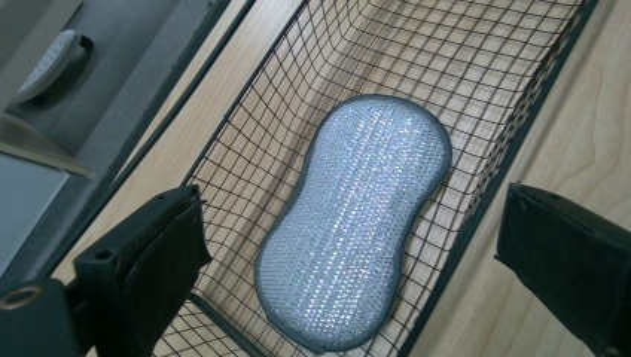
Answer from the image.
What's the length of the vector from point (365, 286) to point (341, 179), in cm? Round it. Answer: 7 centimeters
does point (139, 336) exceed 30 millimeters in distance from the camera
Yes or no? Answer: yes
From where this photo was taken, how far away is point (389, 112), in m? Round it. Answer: 0.22 meters
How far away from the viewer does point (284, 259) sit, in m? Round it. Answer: 0.22 meters
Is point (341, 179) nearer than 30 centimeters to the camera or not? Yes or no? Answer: yes
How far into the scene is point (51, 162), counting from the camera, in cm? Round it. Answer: 111 centimeters
